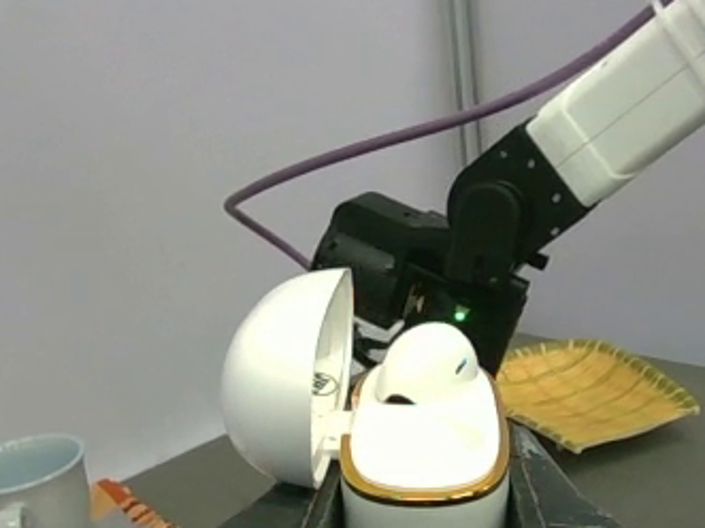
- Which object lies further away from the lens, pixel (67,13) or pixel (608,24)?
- Pixel (608,24)
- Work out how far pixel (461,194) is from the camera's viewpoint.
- 43.1 centimeters
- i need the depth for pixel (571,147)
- 41.1 centimeters
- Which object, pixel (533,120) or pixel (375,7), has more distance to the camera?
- Pixel (375,7)
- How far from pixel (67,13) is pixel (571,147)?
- 48.6 centimeters
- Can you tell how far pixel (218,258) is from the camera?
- 84.0 centimeters
